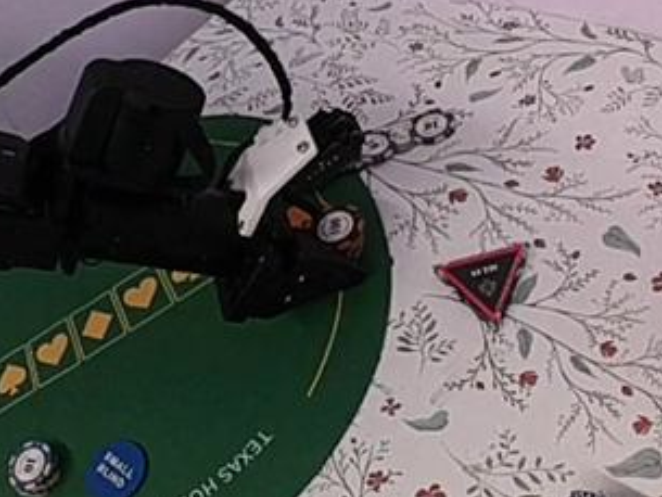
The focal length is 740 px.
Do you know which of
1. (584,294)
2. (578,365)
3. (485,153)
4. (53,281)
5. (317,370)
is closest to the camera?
(578,365)

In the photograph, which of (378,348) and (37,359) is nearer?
(378,348)

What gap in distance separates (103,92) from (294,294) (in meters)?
0.190

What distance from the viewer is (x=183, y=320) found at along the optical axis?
560mm

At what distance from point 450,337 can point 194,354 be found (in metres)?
0.187

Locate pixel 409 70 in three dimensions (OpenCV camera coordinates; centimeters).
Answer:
(7.3, -16.2, 66.6)

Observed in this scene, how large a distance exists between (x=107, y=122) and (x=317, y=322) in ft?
0.691

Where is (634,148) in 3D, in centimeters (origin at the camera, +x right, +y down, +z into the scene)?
(22.9, -7.1, 52.3)

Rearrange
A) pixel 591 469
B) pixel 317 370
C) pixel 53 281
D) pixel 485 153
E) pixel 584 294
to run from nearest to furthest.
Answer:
pixel 591 469 → pixel 584 294 → pixel 317 370 → pixel 485 153 → pixel 53 281

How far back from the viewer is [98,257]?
0.437 meters

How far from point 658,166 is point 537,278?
0.427ft

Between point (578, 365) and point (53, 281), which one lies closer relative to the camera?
point (578, 365)

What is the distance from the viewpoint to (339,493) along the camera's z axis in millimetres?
434

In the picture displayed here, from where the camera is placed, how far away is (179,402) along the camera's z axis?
51.3 cm

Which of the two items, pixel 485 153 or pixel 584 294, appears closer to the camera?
pixel 584 294

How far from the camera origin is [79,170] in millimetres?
401

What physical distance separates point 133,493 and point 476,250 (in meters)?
0.289

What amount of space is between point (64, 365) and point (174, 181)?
0.766 ft

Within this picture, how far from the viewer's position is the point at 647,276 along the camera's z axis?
455 millimetres

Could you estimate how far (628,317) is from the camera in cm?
44.4

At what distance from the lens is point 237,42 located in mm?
798

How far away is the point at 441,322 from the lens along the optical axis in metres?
0.489

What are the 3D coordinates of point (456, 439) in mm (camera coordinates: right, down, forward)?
(76, 115, 433)
